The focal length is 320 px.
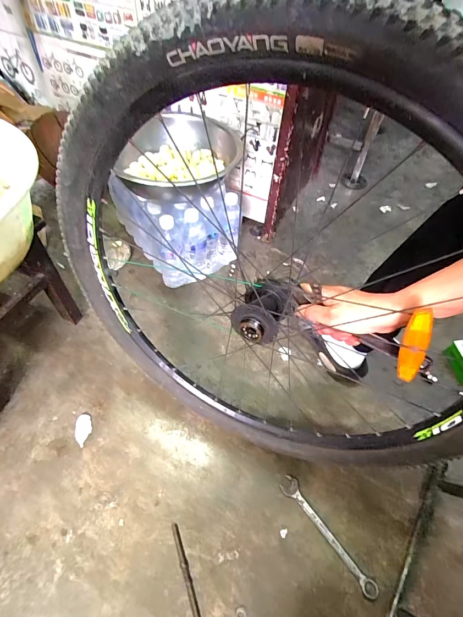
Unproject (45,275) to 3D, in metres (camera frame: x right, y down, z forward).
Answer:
(-0.373, -0.066, 0.644)

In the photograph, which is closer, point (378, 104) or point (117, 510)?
point (378, 104)

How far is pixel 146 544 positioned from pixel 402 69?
2.324 ft

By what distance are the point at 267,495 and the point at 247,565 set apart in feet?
0.359

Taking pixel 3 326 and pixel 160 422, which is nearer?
pixel 160 422

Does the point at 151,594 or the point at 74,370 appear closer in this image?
the point at 151,594

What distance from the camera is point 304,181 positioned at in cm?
122.3

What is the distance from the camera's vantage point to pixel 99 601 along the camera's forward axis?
20.00 inches

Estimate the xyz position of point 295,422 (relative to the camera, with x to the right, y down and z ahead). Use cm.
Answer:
(13.7, 24.2, 68.6)

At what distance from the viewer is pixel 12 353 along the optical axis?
743 mm

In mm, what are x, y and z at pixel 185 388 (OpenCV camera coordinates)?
(-93, 161, 646)

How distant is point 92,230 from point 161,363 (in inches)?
11.03

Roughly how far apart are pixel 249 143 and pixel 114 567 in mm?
968

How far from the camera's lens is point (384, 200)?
123.8 centimetres

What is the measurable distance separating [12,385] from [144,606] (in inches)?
19.98

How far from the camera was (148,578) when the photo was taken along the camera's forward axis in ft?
1.724

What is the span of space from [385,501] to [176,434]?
1.387 feet

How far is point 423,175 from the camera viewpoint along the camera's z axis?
126.8 centimetres

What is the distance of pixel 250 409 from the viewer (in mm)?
702

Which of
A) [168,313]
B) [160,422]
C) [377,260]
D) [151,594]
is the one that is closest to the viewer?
[151,594]

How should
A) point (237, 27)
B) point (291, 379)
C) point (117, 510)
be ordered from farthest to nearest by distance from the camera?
point (291, 379), point (117, 510), point (237, 27)

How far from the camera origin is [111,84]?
0.306 m

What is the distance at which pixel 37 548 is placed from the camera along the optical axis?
1.781 ft
